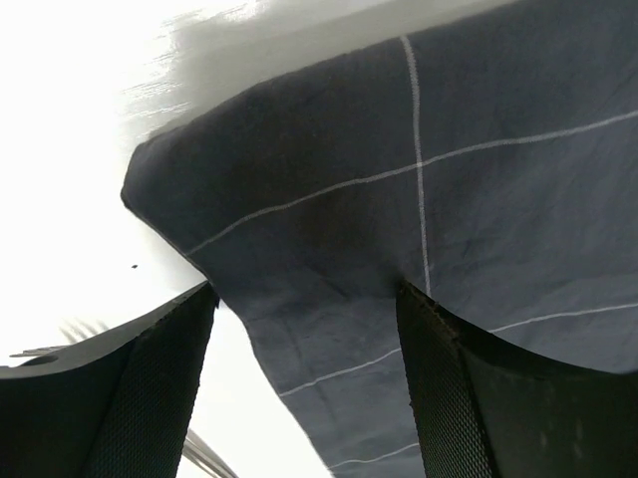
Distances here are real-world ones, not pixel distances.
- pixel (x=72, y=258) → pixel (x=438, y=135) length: 0.128 metres
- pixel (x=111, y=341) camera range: 0.088 metres
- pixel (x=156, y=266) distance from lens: 0.141 metres
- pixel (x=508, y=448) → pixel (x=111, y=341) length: 0.083 metres
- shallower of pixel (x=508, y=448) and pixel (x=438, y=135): pixel (x=508, y=448)
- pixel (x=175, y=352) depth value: 0.111 metres
